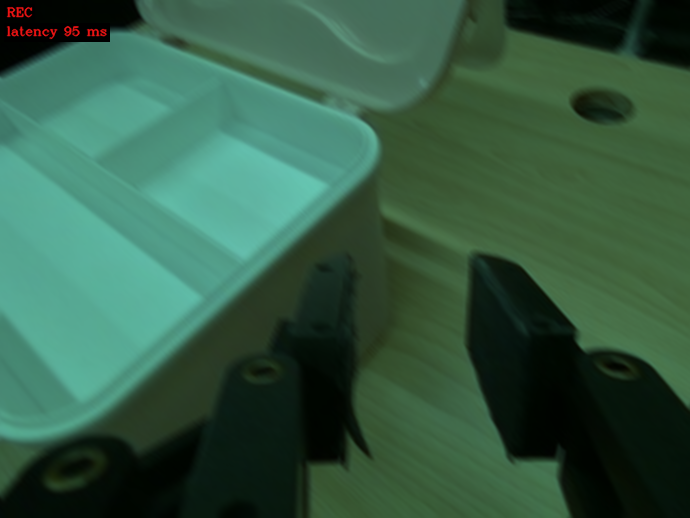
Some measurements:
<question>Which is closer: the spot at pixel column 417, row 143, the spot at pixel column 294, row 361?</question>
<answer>the spot at pixel column 294, row 361</answer>
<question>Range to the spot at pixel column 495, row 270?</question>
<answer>9.1 centimetres</answer>
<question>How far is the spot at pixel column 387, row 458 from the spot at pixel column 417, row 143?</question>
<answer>24.9 centimetres</answer>
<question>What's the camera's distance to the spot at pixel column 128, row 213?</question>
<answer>20.7 centimetres</answer>
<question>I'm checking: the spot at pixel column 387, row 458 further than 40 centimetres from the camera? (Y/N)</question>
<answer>N</answer>
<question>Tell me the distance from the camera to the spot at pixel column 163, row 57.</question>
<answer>26.5 centimetres</answer>
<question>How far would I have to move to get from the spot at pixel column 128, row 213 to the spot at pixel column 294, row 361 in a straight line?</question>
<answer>16.4 centimetres</answer>
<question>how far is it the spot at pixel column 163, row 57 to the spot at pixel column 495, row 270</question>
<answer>24.5 centimetres</answer>
